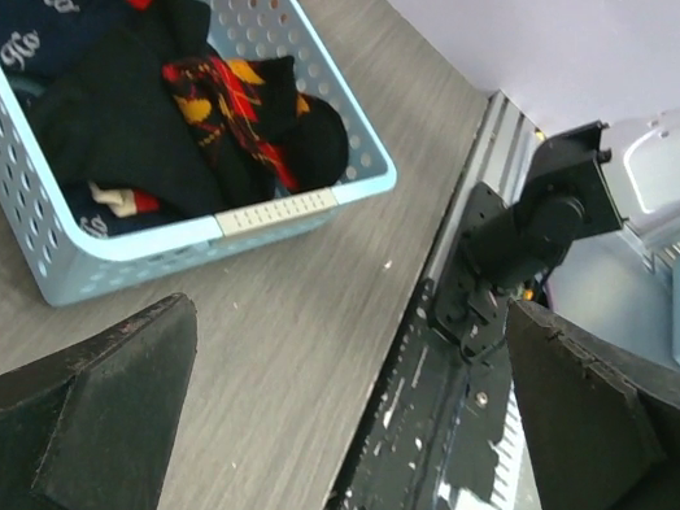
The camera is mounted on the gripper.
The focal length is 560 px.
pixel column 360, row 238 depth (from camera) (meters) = 0.440
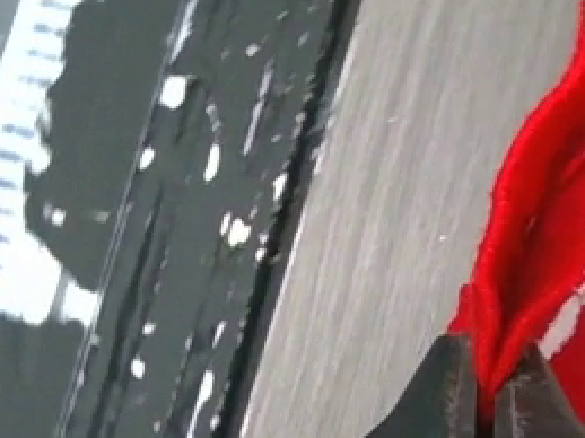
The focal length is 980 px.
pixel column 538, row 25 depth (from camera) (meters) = 0.397
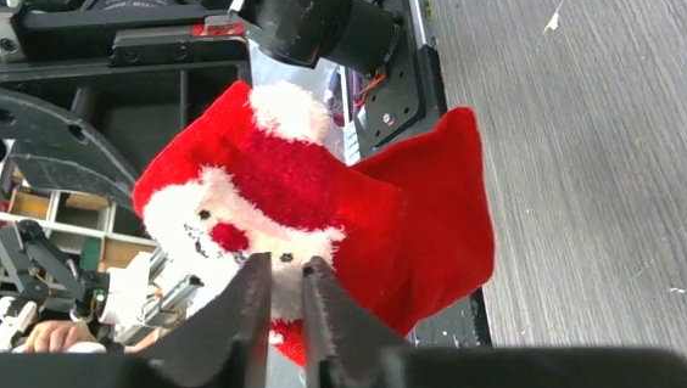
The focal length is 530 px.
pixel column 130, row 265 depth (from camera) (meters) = 1.022
